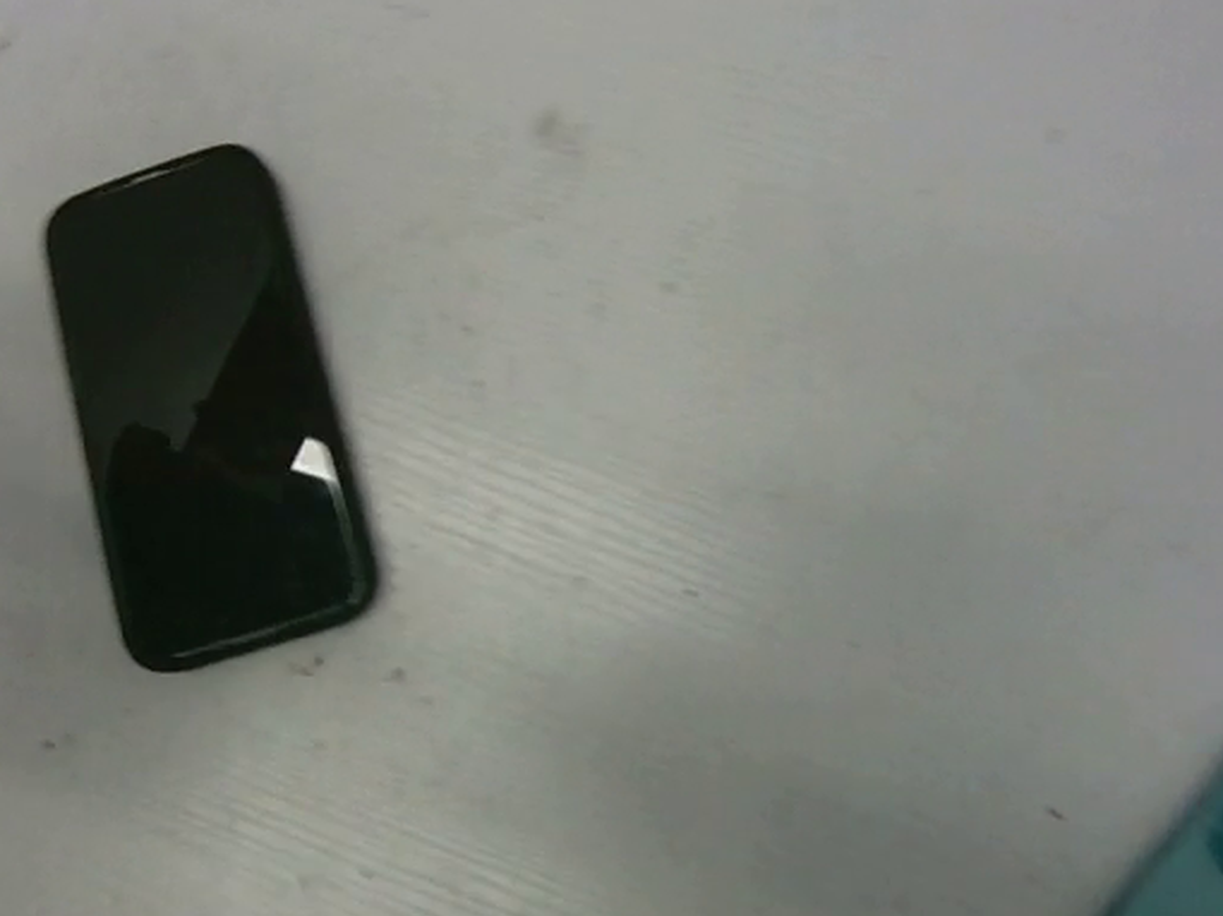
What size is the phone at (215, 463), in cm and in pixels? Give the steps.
Physical size ≈ 13.2 cm
Edges: (142, 171), (261, 645)
Size in the image = √((261 - 142)² + (645 - 171)²) = 489 px
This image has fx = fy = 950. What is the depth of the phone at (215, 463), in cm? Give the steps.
Depth = focal length · physical size / size in the image = 950 · 13.2 / 489 = 25.6 cm
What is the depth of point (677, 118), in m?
0.243
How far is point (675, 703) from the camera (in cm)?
24.6
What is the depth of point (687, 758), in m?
0.246
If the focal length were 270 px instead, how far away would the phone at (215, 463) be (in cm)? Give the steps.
Depth = focal length · physical size / size in the image = 270 · 13.2 / 489 = 7.3 cm
